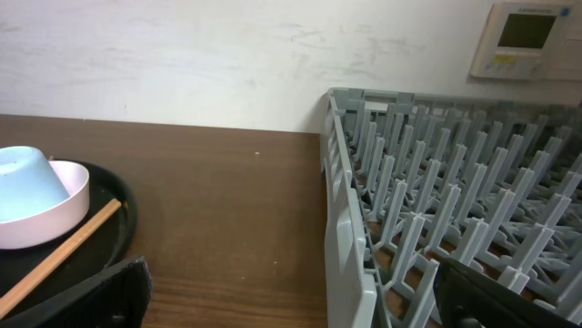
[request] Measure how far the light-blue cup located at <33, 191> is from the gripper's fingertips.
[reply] ~0.338 meters
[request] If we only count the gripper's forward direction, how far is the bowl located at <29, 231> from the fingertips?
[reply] ~0.168 meters
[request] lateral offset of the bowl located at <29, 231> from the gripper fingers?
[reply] left 0.265 meters
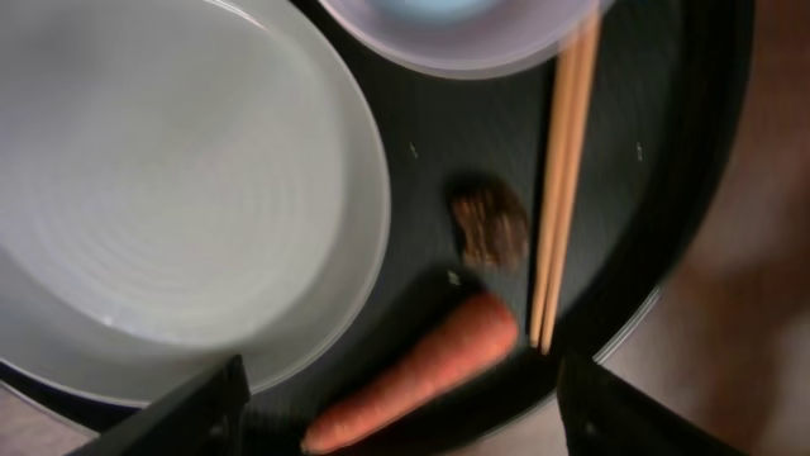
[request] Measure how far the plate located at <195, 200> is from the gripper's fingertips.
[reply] ~0.126 meters
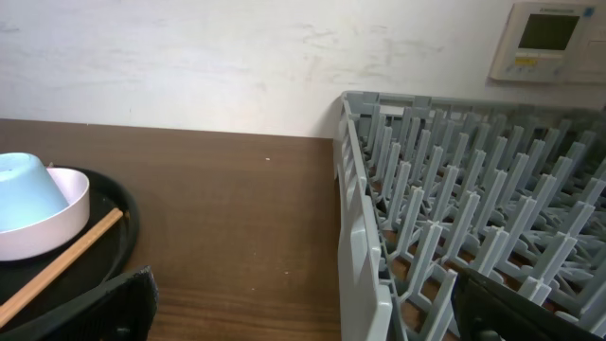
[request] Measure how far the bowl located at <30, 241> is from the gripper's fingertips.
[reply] ~0.335 meters
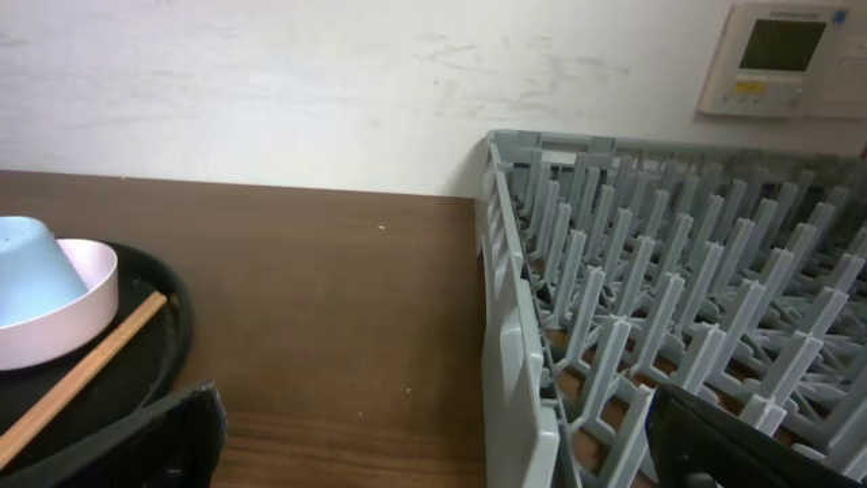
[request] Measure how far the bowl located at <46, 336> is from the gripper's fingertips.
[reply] ~0.332 meters
